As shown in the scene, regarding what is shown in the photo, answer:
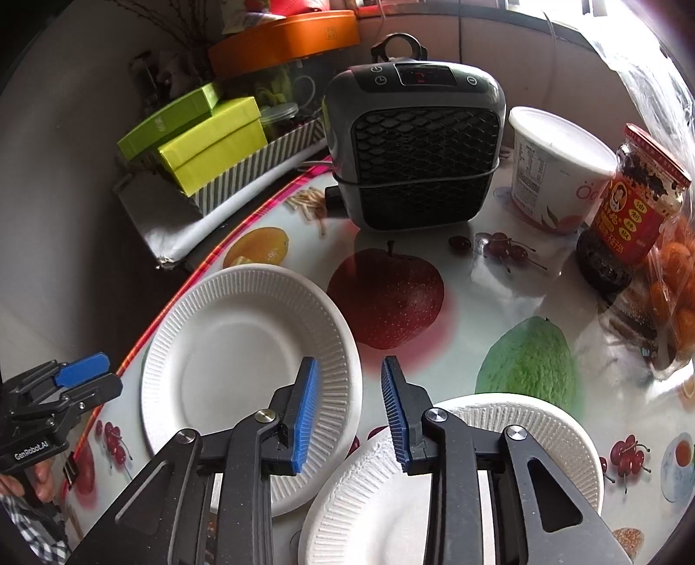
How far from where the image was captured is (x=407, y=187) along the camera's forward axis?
0.164 m

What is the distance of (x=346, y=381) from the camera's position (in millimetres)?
141

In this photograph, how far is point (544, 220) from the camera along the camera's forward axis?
192mm

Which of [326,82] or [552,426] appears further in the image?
[326,82]

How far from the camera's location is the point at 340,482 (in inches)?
4.20

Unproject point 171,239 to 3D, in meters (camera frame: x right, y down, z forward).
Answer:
(-0.235, -0.075, 0.296)

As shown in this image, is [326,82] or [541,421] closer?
[541,421]

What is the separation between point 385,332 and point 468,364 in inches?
2.27

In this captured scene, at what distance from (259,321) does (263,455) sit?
0.134 meters

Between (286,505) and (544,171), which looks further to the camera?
(544,171)

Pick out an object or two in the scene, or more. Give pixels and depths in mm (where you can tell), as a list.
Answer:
- sauce jar (630, 204)
- small plate (384, 510): 103 mm
- glossy tablecloth (434, 339): 163 mm
- heater (417, 147): 138 mm
- white tub (551, 174): 152 mm

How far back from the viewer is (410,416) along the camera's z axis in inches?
3.05

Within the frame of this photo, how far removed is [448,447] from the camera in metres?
0.061

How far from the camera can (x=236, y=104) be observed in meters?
0.273

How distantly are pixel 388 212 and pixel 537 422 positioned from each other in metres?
0.167

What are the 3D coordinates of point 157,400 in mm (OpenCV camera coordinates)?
(-148, 82, 157)

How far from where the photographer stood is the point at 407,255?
0.203 metres

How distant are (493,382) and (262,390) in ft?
0.482
